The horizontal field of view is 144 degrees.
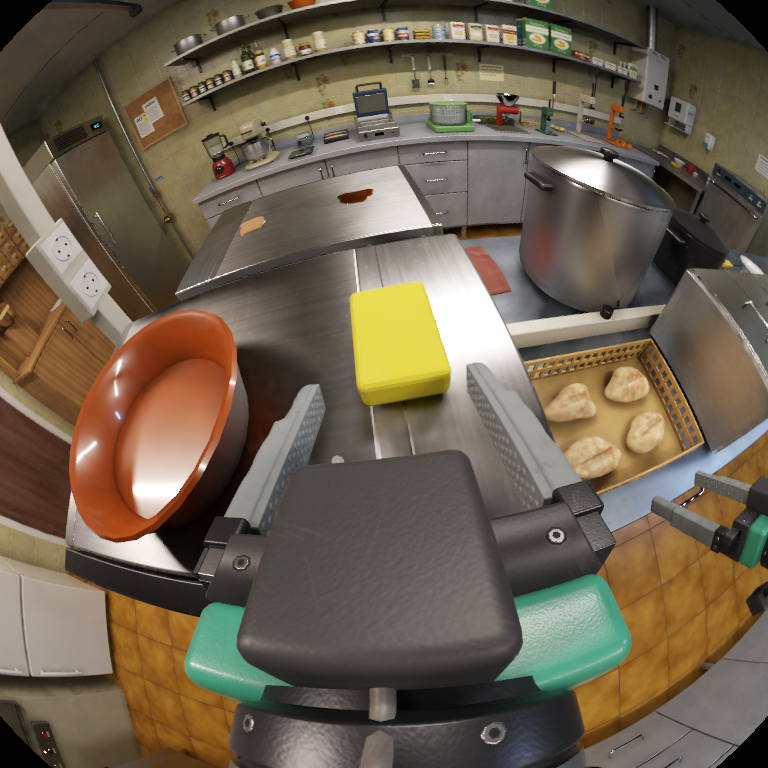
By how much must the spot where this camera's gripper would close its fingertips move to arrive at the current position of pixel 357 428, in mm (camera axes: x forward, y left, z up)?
(38, 24, -29)

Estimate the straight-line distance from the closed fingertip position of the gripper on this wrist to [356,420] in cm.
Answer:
5.4

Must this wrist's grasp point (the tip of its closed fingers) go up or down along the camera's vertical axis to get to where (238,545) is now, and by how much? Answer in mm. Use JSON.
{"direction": "down", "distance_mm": 36}

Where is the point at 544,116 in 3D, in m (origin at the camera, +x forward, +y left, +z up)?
(1.456, -1.219, 2.031)

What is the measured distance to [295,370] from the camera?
242 millimetres

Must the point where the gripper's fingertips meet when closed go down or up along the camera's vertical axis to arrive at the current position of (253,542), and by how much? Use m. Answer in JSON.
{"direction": "down", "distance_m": 0.035}

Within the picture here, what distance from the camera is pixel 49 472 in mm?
1253

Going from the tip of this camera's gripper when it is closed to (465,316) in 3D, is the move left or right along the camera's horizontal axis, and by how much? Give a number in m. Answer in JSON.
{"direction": "right", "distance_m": 0.063}

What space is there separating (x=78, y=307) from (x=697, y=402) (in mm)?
1133

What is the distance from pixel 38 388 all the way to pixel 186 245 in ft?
6.274

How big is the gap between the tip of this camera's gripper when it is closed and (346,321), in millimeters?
116

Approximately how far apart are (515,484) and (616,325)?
2.168ft

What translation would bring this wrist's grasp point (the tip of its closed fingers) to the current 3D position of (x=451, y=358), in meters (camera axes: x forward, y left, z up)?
(0.058, -0.046, 0.021)

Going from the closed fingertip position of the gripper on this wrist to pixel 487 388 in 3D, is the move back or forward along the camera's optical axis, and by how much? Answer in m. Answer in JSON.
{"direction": "back", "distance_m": 0.036}

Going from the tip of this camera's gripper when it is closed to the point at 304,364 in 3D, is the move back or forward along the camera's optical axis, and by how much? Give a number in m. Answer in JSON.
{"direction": "forward", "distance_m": 0.075}

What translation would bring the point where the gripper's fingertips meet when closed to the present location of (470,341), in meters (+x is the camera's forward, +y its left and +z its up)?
(0.065, -0.063, 0.035)

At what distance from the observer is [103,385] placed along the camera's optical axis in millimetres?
215

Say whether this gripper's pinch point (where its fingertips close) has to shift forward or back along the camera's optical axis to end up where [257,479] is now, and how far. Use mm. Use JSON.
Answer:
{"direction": "back", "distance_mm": 72}

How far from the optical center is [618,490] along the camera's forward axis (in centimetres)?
39.0

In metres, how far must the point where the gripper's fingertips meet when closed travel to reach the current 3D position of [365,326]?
0.067
